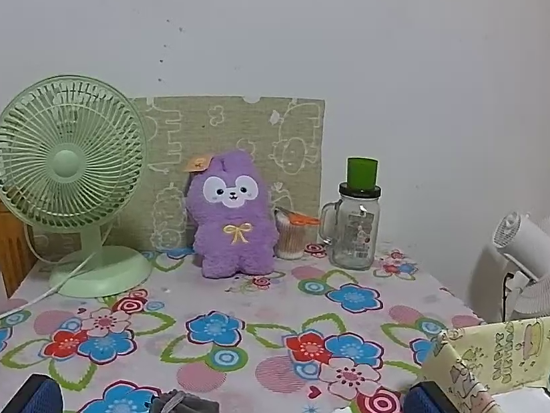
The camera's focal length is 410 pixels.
Prompt: If you scanned the image starting at its right edge, which would you reach last, the green desk fan or the green lid?
Response: The green desk fan

Prompt: If the photo were rotated 90 degrees clockwise, would the purple plush toy appear below or above the green lid?
Response: Above

Prompt: Which side of the green desk fan is the purple plush toy not on, right or left?
Response: Left

